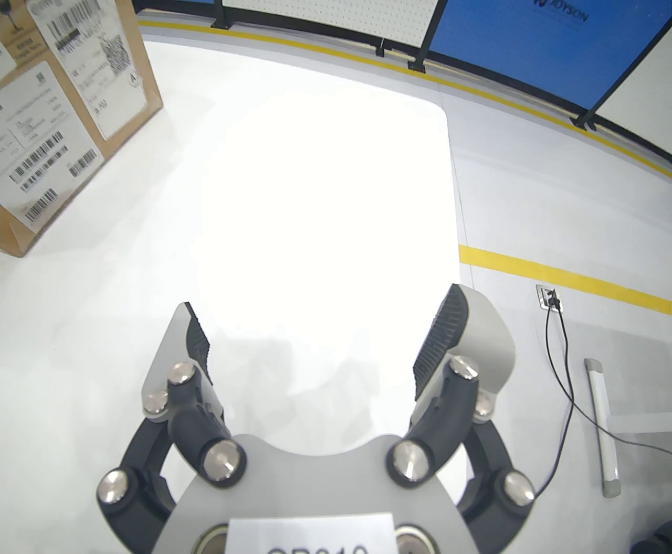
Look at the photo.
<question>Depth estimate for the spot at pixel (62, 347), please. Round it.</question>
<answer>Looks like 18 cm.</answer>
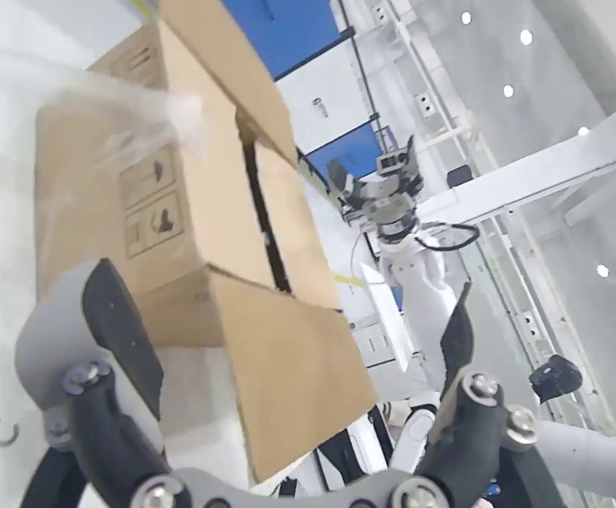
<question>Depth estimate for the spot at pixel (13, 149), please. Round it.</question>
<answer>Looks like 29 cm.</answer>
